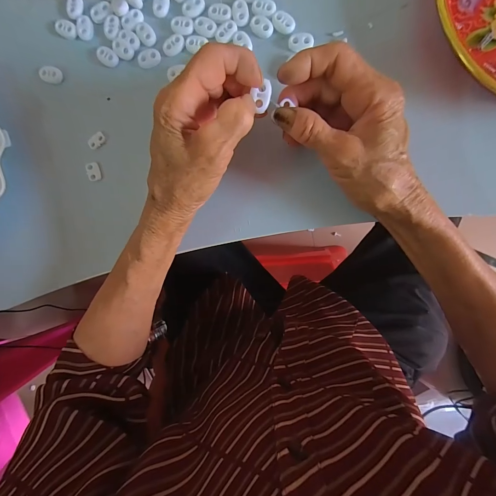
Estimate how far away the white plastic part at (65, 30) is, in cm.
26.8
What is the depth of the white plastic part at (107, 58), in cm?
26.8
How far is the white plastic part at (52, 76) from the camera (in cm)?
27.3
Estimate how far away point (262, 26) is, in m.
0.250
